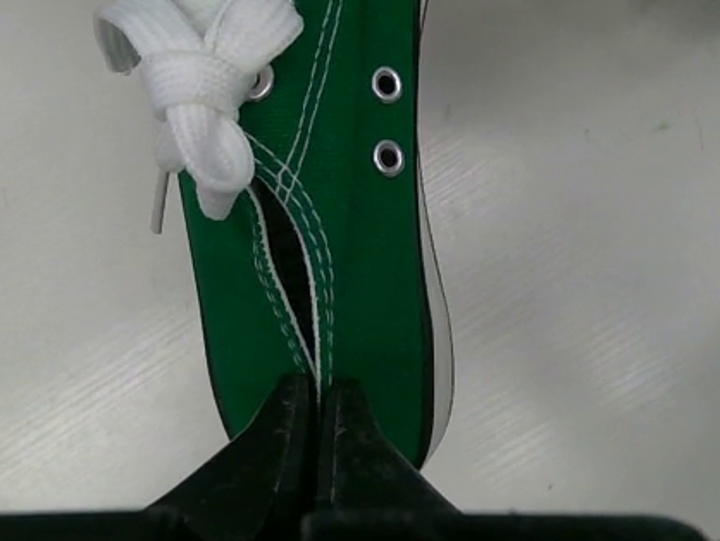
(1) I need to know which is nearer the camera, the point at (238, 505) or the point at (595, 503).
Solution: The point at (238, 505) is closer.
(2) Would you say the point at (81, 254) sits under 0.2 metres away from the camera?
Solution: no
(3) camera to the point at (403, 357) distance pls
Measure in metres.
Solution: Around 0.151 metres.
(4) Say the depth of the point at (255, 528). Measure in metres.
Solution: Depth: 0.067 metres.
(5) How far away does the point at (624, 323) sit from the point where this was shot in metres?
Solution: Its depth is about 0.385 metres.
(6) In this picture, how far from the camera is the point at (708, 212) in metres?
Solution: It's about 0.396 metres away.
